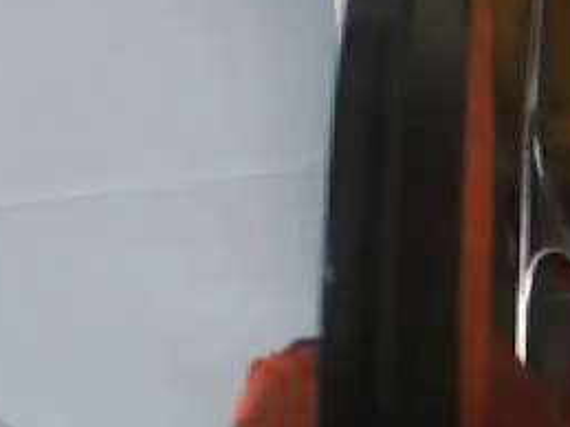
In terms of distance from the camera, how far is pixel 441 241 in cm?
7.7

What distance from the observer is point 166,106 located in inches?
26.50

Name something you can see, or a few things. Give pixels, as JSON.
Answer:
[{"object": "lid", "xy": [390, 97]}]

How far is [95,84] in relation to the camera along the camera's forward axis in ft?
2.185

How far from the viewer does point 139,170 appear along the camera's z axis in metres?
0.672

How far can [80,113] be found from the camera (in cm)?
66.5

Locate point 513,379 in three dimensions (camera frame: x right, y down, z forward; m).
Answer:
(0.022, 0.016, 0.103)

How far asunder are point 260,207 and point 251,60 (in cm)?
9.3

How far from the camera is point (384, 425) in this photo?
76mm

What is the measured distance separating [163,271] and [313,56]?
0.164 metres

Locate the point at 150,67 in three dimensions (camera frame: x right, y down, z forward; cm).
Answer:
(-8.2, -9.0, 67.1)

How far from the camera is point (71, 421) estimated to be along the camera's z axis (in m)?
0.671

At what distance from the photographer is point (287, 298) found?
68.9 cm

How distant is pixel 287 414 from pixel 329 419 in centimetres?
2.1
